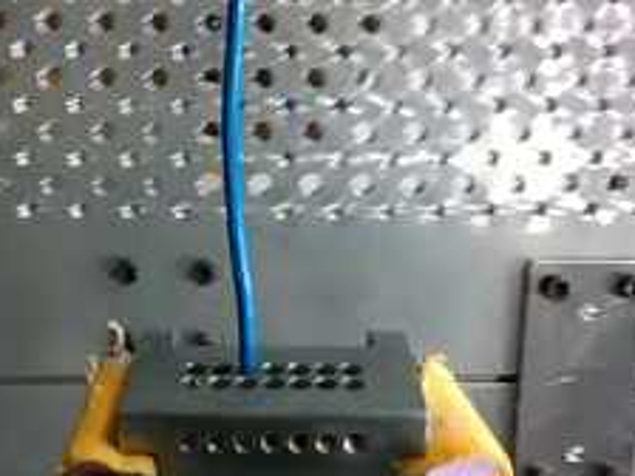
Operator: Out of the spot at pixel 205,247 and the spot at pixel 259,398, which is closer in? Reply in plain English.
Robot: Of the spot at pixel 205,247 and the spot at pixel 259,398, nearest the camera position is the spot at pixel 259,398.
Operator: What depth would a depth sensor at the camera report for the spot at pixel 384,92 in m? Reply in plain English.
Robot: The distance from the camera to the spot at pixel 384,92 is 0.332 m.
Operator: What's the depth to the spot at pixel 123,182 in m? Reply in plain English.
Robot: The distance from the camera to the spot at pixel 123,182 is 0.328 m.
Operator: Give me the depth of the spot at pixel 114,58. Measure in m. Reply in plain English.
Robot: Seen from the camera, the spot at pixel 114,58 lies at a depth of 0.320 m.
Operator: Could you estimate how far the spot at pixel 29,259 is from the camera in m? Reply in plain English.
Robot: The estimated depth of the spot at pixel 29,259 from the camera is 0.329 m.
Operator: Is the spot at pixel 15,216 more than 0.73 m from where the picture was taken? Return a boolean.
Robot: False
